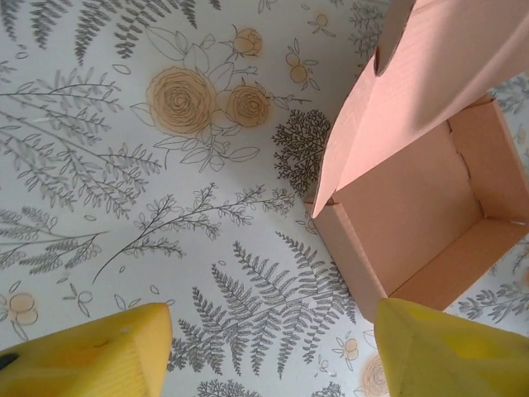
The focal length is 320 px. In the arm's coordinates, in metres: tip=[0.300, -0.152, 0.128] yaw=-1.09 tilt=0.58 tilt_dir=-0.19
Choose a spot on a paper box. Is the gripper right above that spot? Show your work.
Paper box: pixel (417, 204)
Where the gripper would land: (203, 253)
Offset right in the picture ≈ 0.172 m
Offset up in the picture ≈ 0.025 m
Picture right, in the arm's axes = (cos(yaw), sin(yaw)) = (cos(-1.09), sin(-1.09)) = (0.462, -0.887)
Picture up, in the arm's axes = (-sin(yaw), cos(yaw)) = (0.887, 0.462)
Move = offset right · picture right + offset up · picture up = 0.172 · (0.462, -0.887) + 0.025 · (0.887, 0.462) = (0.102, -0.141) m
New position = tip + move = (0.300, -0.152) + (0.102, -0.141) = (0.402, -0.293) m
Length of the move = √(0.102² + (-0.141)²) = 0.174 m
Lined up (within 0.02 m)? 0.174 ≥ 0.02, so no
